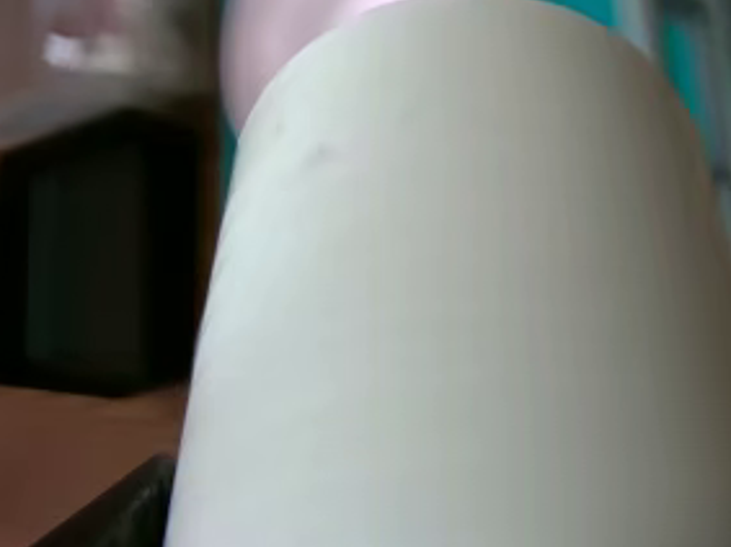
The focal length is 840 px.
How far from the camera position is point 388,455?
0.233 feet

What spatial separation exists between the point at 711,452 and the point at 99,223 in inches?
24.75

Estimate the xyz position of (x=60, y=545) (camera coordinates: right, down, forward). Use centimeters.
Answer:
(-2.6, 2.3, 7.8)

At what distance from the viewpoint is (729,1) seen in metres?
0.240

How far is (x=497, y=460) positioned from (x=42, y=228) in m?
0.722

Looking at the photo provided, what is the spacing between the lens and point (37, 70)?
2.507 ft

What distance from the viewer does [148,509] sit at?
8.7cm

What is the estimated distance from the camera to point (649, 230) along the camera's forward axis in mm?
85

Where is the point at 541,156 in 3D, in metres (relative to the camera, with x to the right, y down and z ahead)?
(0.018, -0.012, 0.085)

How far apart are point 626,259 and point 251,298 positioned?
39mm

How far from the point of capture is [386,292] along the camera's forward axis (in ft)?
0.260

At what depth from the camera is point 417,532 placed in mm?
67

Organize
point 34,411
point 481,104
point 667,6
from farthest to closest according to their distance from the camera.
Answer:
1. point 34,411
2. point 667,6
3. point 481,104

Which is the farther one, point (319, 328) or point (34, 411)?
point (34, 411)

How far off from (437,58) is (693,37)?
176 millimetres

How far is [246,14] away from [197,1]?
2.18 inches

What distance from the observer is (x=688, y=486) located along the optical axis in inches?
2.78

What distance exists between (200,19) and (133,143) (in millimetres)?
129

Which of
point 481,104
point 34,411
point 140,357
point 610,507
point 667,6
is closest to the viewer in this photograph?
point 610,507

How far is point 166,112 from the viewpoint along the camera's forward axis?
1.872ft

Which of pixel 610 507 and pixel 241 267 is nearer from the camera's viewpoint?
pixel 610 507

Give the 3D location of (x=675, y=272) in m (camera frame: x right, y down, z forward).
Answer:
(0.032, 0.000, 0.084)
